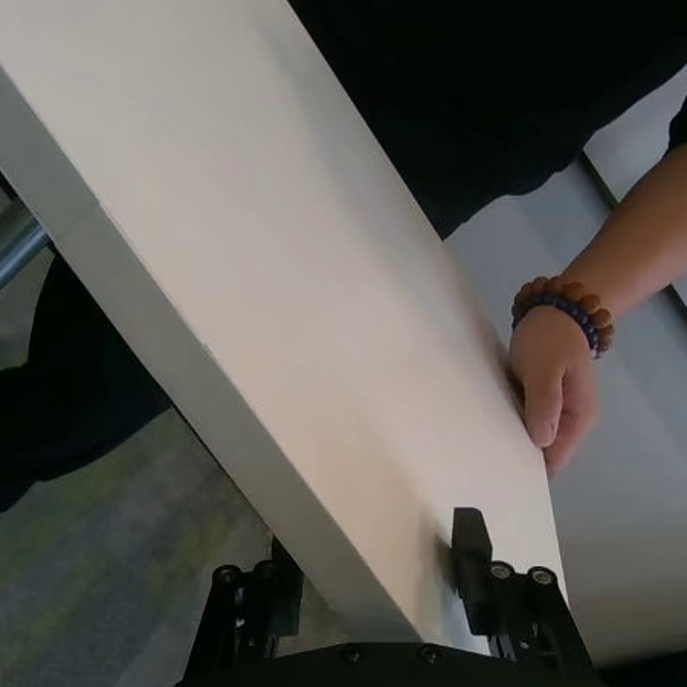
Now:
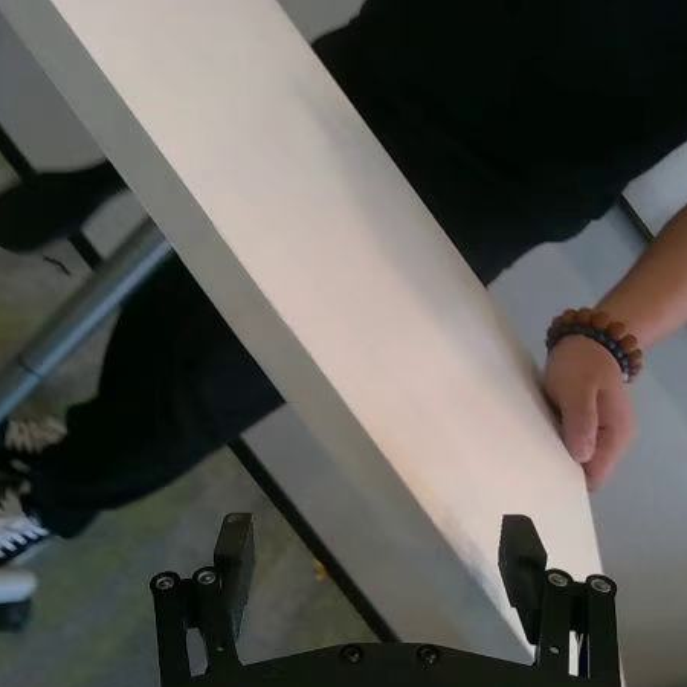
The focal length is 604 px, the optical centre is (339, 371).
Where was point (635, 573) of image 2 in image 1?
[588, 543]
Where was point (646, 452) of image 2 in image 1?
[603, 424]
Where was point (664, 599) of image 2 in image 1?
[615, 568]
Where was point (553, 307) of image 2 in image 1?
[515, 275]
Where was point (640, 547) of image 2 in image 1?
[594, 517]
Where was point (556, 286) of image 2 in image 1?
[518, 252]
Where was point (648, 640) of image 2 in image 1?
[598, 607]
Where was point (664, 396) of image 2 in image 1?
[623, 367]
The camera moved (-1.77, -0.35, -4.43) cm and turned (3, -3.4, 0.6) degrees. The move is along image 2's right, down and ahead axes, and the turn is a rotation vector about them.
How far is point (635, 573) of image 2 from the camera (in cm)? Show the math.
Same point in image 1: (588, 543)
Lens distortion: small
Corrected for the turn = (588, 543) rotated by (-3, 3.4, -0.6) degrees = (638, 580)
Disparity in y = 580 - 573 = 7 px, too small to triangulate
Estimated depth ≈ 127.9 cm
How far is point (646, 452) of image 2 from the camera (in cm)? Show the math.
Same point in image 1: (603, 424)
Lens distortion: small
Corrected for the turn = (603, 424) rotated by (-3, 3.4, -0.6) degrees = (649, 455)
Disparity in x = 649 - 646 = 3 px, too small to triangulate
Estimated depth ≈ 118.2 cm
